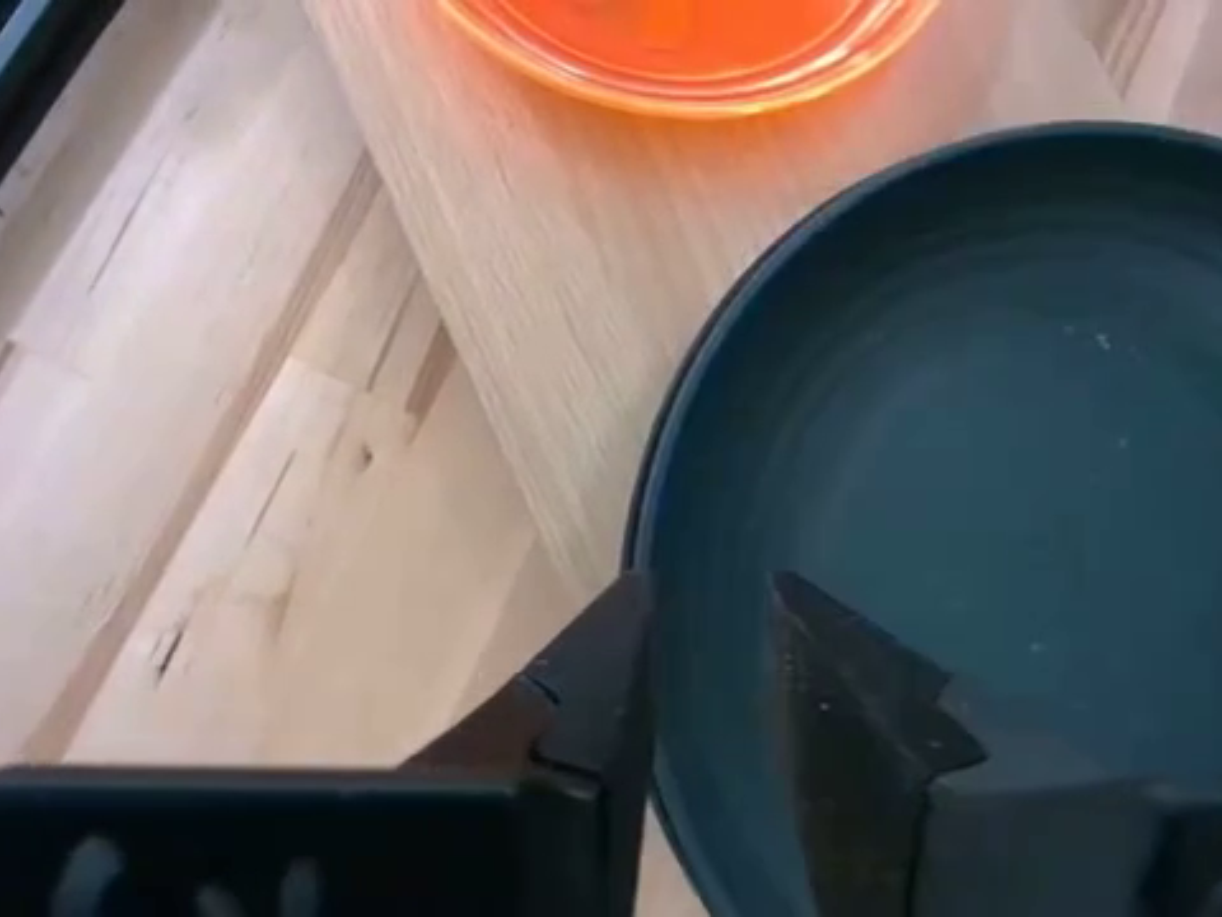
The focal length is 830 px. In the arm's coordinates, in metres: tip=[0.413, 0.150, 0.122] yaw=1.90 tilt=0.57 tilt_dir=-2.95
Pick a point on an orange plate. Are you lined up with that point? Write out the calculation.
Orange plate: at (683, 59)
Going straight down, the gripper lands at: (677, 619)
Offset right in the image ~ 0.006 m
Offset up in the image ~ 0.146 m
Image right, in the arm's axes = (cos(yaw), sin(yaw)) = (cos(1.90), sin(1.90)) = (-0.323, 0.946)
Image up, in the arm's axes = (-sin(yaw), cos(yaw)) = (-0.946, -0.323)
Move = offset right * image right + offset up * image up = 0.006 * (-0.323, 0.946) + 0.146 * (-0.946, -0.323) = (-0.140, -0.041) m
New position = tip + move = (0.413, 0.150) + (-0.140, -0.041) = (0.273, 0.109) m
Length of the move = sqrt((-0.140)**2 + (-0.041)**2) = 0.146 m
Lined up (within 0.02 m)? 0.146 >= 0.02, so no
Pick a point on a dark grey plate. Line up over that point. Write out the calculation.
Dark grey plate: at (1062, 403)
Going straight down, the gripper lands at: (677, 619)
Offset right in the image ~ 0.087 m
Offset up in the image ~ 0.047 m
Image right, in the arm's axes = (cos(yaw), sin(yaw)) = (cos(1.90), sin(1.90)) = (-0.323, 0.946)
Image up, in the arm's axes = (-sin(yaw), cos(yaw)) = (-0.946, -0.323)
Move = offset right * image right + offset up * image up = 0.087 * (-0.323, 0.946) + 0.047 * (-0.946, -0.323) = (-0.073, 0.067) m
New position = tip + move = (0.413, 0.150) + (-0.073, 0.067) = (0.340, 0.217) m
Length of the move = sqrt((-0.073)**2 + 0.067**2) = 0.099 m
Lined up already (within 0.02 m)? 0.099 >= 0.02, so no
